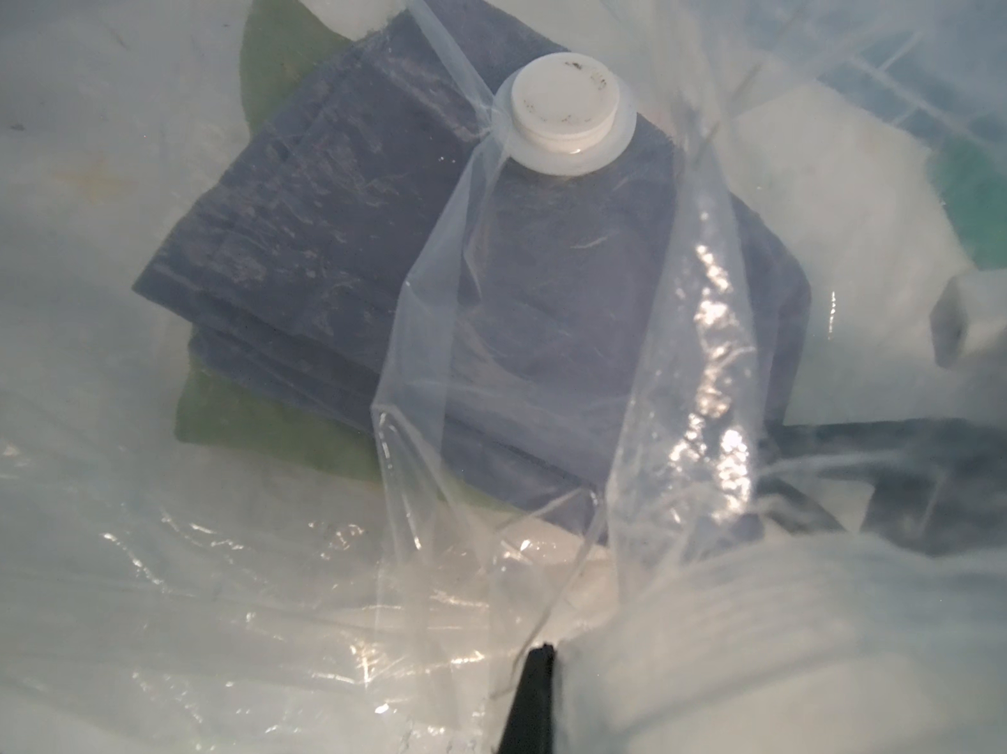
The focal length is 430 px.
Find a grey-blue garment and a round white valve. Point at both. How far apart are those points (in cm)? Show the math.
Grey-blue garment: at (285, 261), depth ≈ 16.5 cm
Round white valve: at (587, 136), depth ≈ 16.5 cm
Offset in the image plane ≈ 12.5 cm
Depth offset = 16.5 - 16.5 = 0.0 cm
Straight-line distance = sqrt(offset in the image plane^2 + depth offset^2) = sqrt(12.5^2 + 0.0^2) = 12.5 cm
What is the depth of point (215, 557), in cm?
14.3
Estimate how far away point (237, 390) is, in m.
0.15
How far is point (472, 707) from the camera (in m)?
0.15
